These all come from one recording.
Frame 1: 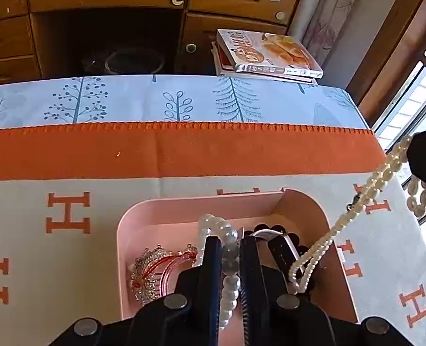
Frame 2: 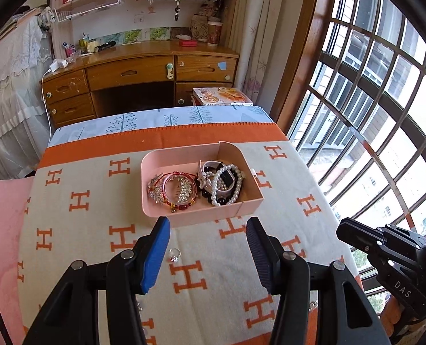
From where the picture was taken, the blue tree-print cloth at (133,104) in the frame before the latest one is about 34.6cm away.
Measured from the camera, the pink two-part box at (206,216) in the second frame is 25.6cm away.
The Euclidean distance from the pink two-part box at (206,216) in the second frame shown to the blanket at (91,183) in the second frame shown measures 23.3cm.
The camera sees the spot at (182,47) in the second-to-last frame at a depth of 86.7cm.
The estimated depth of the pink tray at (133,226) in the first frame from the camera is 23.1cm.
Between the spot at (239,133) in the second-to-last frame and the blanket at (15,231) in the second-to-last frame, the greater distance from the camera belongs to the spot at (239,133) in the second-to-last frame.
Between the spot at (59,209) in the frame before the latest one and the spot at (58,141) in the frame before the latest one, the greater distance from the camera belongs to the spot at (58,141) in the frame before the latest one.
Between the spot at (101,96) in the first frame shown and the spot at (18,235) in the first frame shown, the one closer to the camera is the spot at (18,235) in the first frame shown.
